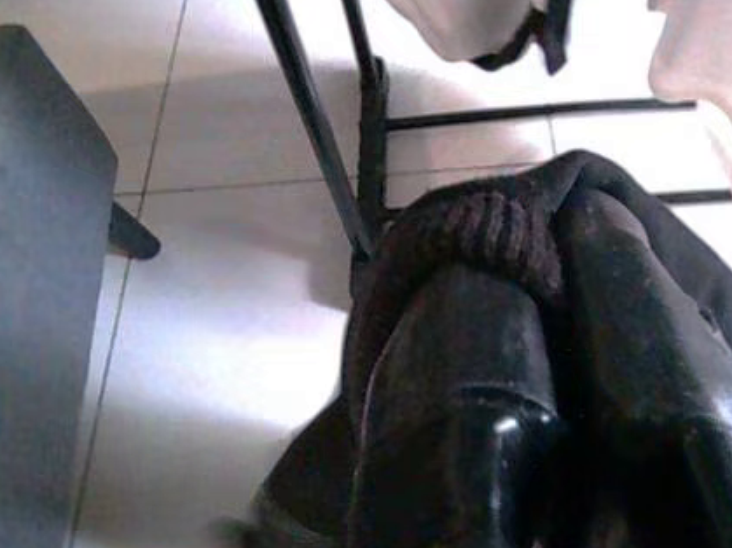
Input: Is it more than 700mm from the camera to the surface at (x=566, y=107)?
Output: Yes
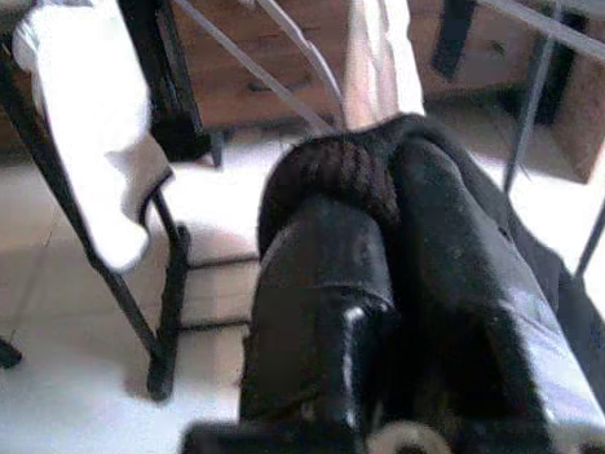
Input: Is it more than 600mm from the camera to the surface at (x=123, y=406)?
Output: Yes
